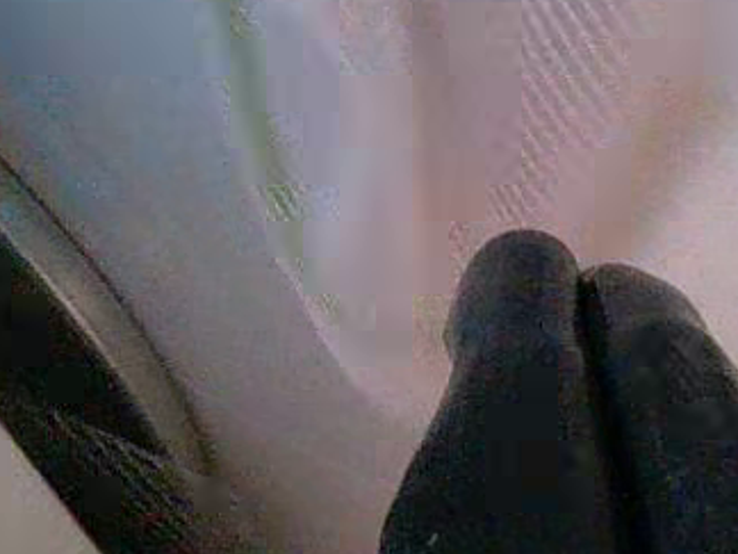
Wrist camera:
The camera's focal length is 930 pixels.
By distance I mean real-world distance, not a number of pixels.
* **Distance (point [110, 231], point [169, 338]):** 7.4 cm
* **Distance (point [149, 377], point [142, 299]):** 4.3 cm
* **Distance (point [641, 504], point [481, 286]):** 3.2 cm
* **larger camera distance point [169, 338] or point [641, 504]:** Point [169, 338]
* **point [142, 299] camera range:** 53.0 cm
